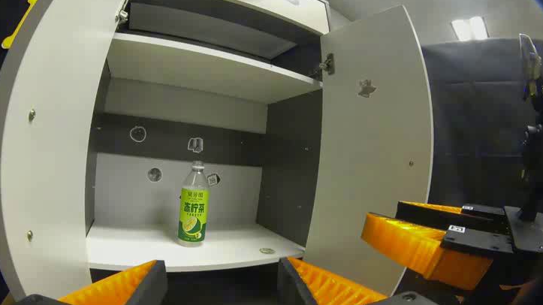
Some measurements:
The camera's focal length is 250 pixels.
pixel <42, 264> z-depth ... 4.7 inches
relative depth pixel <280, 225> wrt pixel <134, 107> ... 3.7 inches
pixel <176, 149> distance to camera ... 24.6 inches
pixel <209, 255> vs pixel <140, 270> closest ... Pixel <140, 270>
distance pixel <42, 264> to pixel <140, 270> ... 5.1 inches
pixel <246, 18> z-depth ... 21.0 inches
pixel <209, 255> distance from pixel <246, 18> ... 25.9 inches
